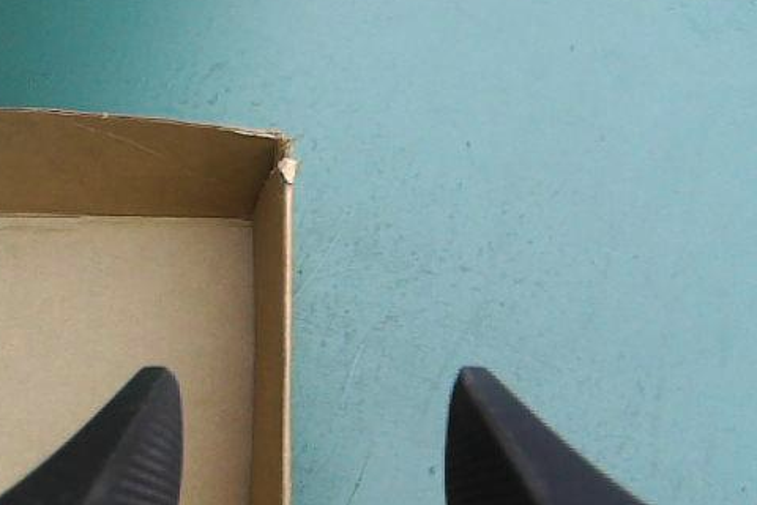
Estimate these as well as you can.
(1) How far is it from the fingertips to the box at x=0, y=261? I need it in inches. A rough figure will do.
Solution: 11 inches
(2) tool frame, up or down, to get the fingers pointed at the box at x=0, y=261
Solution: down
